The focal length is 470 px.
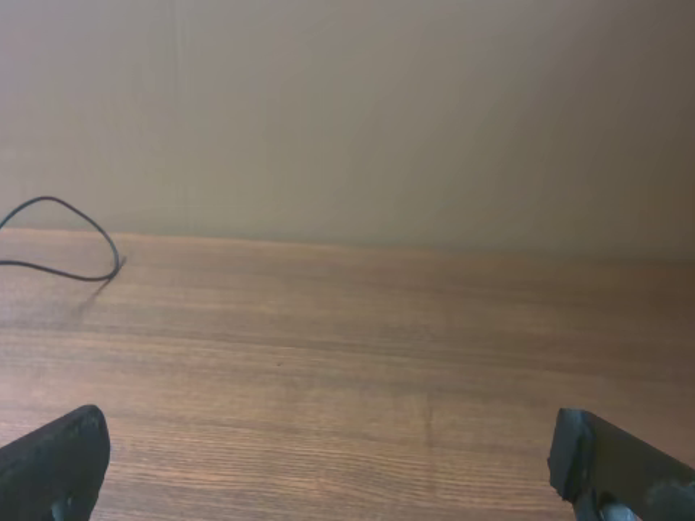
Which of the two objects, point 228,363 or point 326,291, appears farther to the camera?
point 326,291

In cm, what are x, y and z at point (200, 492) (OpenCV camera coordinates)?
(-9.1, 14.3, 28.6)

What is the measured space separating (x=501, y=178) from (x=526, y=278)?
0.13m

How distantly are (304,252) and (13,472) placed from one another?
0.54 meters

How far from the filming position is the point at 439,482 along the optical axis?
30.3 centimetres

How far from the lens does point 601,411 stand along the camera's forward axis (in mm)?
369

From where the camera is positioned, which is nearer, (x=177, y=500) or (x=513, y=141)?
(x=177, y=500)

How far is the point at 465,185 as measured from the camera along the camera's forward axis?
24.12 inches

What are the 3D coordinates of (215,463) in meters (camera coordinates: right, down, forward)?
(-0.087, 0.134, 0.306)

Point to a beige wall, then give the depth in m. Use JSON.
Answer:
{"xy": [342, 116], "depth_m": 0.577}

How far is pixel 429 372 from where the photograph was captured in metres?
0.40

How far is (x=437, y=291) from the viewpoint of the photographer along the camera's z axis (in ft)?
1.73

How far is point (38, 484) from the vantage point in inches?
2.82

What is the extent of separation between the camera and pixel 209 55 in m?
0.55

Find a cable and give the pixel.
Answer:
[39,264]

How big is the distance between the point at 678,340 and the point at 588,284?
0.387ft

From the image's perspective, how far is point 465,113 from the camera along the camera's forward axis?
1.883ft

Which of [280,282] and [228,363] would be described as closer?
[228,363]

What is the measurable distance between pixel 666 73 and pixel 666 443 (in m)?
0.43
